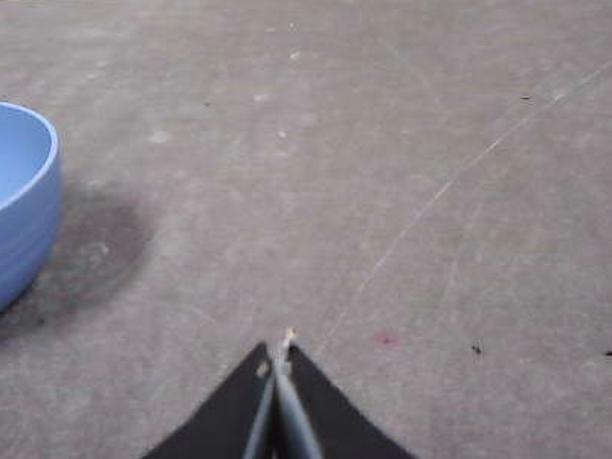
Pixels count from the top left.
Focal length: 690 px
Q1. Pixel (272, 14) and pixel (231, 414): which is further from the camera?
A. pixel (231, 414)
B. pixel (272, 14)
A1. B

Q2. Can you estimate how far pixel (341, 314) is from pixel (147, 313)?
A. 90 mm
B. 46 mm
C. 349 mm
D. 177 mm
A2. A

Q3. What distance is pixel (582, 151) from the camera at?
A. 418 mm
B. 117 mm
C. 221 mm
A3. A

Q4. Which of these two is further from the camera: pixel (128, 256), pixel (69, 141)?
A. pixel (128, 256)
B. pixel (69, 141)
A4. B

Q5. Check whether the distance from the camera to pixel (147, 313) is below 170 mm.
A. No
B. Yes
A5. A

